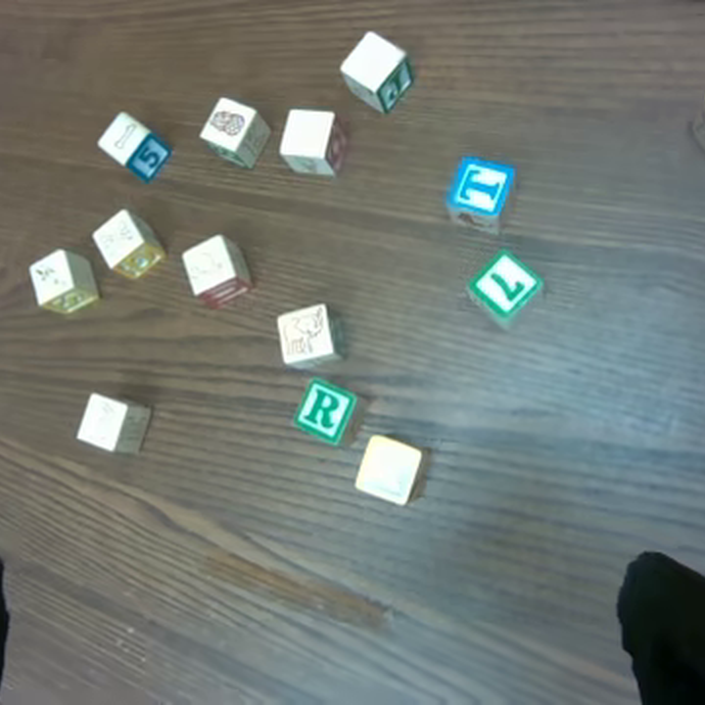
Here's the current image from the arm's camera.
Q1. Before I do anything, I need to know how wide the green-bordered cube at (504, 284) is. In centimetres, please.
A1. It's about 3 centimetres across.

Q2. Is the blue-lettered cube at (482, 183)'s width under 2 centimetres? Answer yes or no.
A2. No.

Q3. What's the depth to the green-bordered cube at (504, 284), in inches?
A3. I'd estimate 13 inches.

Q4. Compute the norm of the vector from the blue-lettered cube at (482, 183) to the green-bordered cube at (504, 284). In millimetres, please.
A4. The distance is about 59 millimetres.

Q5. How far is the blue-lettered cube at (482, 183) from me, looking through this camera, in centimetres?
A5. 35 centimetres from the camera.

